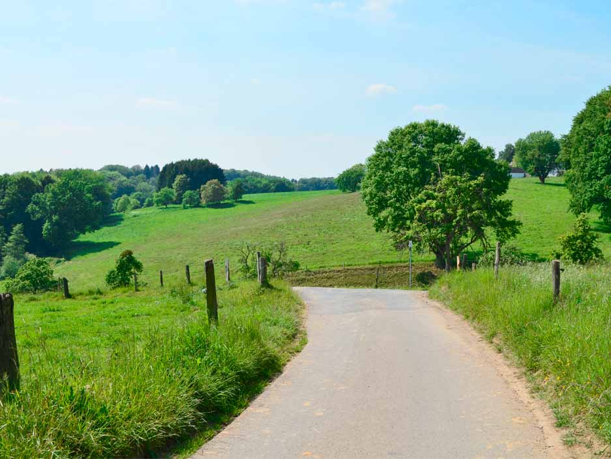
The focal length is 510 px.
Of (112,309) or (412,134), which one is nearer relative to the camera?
(112,309)

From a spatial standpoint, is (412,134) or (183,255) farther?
(183,255)

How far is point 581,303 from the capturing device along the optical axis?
9.49 metres

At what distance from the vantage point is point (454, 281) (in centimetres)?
1967

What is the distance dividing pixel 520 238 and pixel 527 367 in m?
47.6

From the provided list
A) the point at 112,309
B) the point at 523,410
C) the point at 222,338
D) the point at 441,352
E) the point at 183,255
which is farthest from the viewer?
the point at 183,255

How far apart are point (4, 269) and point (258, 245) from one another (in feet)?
119

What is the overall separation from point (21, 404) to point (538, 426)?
5.90 m

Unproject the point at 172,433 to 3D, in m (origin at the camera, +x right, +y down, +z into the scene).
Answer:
(-1.51, 2.33, 5.84)

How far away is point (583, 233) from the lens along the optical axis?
39.3 m

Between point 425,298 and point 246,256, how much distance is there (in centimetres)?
1831

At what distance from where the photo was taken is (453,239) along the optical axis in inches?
1473

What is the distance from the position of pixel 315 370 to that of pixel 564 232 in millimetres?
51503

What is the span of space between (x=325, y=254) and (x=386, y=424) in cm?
4897

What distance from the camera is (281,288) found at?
1975cm

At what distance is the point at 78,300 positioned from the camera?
89.5 ft

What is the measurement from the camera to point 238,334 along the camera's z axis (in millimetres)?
9048

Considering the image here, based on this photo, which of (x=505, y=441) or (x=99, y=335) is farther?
(x=99, y=335)

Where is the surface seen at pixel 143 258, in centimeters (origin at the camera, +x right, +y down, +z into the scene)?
(-2067, 372, 6530)

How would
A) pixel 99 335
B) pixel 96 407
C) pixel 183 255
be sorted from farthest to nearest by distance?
pixel 183 255 > pixel 99 335 > pixel 96 407

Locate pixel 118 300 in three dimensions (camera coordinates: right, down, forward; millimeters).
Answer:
(-9320, 3555, 25651)

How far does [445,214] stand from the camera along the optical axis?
36.9 m

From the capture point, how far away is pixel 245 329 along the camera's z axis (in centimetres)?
952
